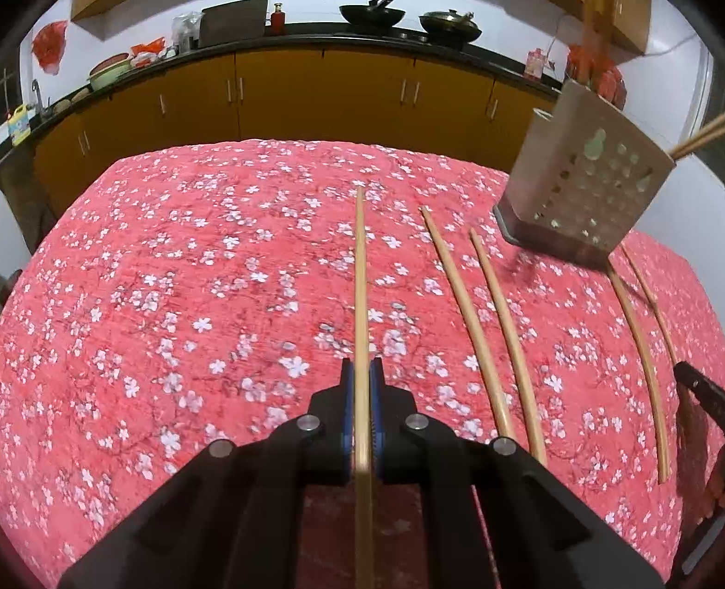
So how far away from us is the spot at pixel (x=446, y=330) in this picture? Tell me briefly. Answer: The spot at pixel (x=446, y=330) is at a depth of 149 mm.
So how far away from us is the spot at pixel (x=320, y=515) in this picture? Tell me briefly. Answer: The spot at pixel (x=320, y=515) is at a depth of 87 mm.
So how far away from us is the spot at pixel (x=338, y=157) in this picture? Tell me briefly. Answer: The spot at pixel (x=338, y=157) is at a depth of 255 mm.
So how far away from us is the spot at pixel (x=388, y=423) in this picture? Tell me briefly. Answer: The spot at pixel (x=388, y=423) is at a depth of 76 mm.
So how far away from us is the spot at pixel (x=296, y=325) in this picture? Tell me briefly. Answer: The spot at pixel (x=296, y=325) is at a depth of 141 mm.
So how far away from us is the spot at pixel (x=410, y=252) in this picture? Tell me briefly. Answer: The spot at pixel (x=410, y=252) is at a depth of 185 mm.
